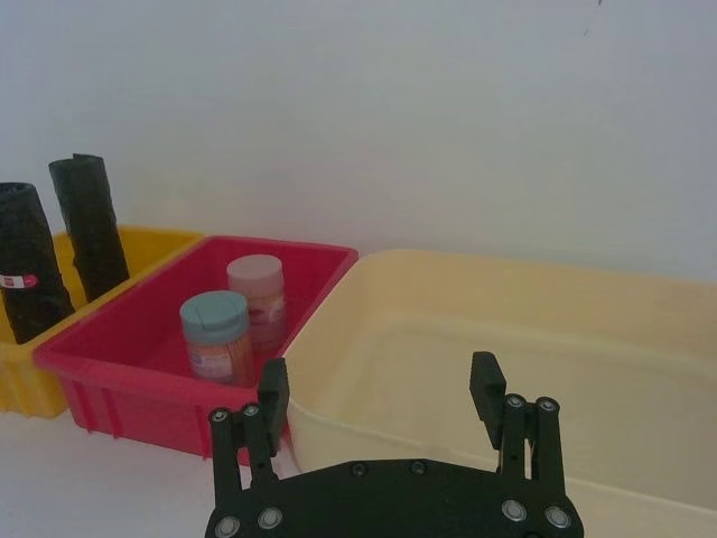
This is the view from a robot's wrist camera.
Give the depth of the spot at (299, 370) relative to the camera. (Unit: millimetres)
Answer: around 301 millimetres
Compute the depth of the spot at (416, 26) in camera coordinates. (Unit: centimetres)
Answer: around 40.2 centimetres
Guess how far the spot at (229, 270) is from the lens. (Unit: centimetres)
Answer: around 38.3 centimetres
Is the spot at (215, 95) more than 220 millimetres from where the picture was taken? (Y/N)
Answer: Y
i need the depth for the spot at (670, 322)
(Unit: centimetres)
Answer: around 39.1 centimetres
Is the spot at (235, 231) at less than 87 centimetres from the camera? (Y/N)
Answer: Y
